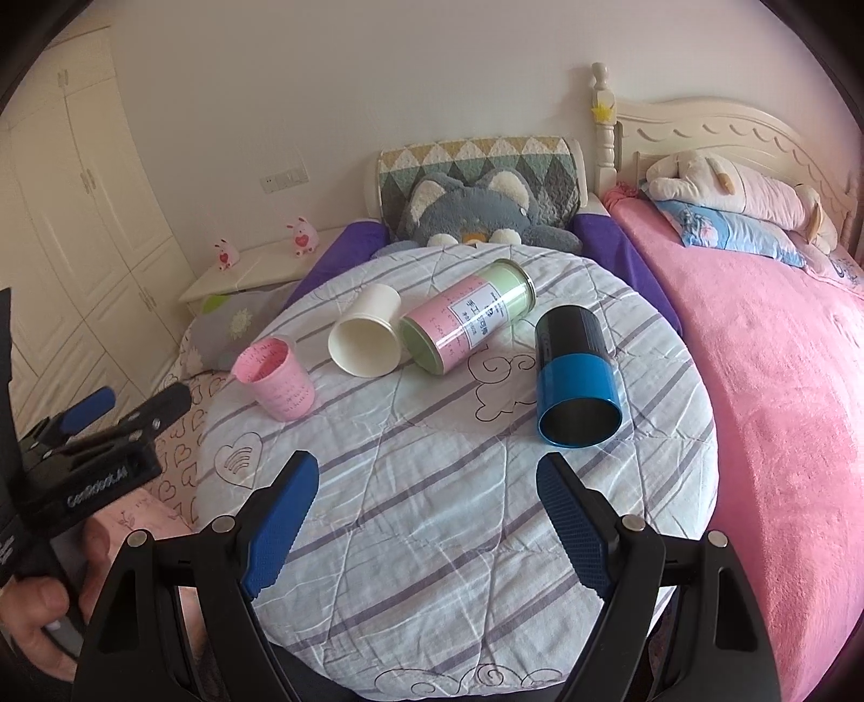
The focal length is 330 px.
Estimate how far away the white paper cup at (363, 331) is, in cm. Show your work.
Physical span ~ 6.5 cm
Edge pixels: (330, 331), (397, 331)
Apparent span = 397 - 330 = 67 px
Depth = focal length * physical span / apparent span = 330 * 6.5 / 67 = 32.0 cm
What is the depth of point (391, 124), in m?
1.00
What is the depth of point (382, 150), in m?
1.03
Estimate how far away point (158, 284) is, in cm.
143.5
